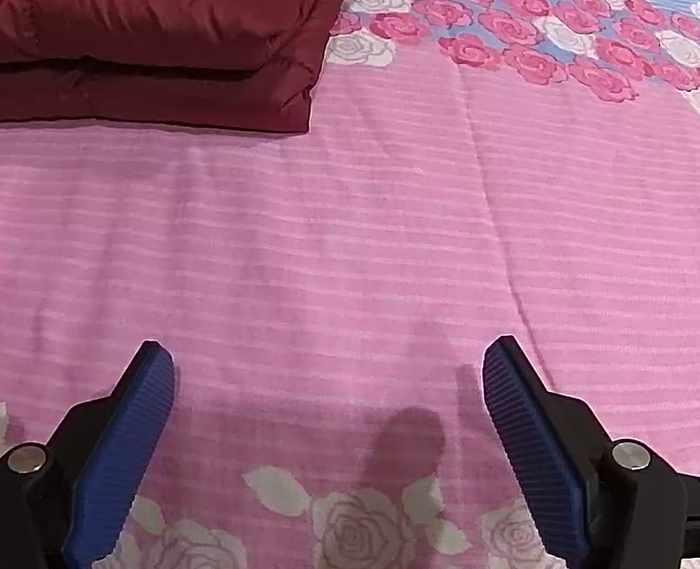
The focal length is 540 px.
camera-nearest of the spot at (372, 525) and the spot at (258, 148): The spot at (372, 525).
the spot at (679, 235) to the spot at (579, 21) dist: 16 centimetres.
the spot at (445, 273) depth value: 16 centimetres.
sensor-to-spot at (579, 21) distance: 26 centimetres.
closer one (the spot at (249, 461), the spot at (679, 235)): The spot at (249, 461).
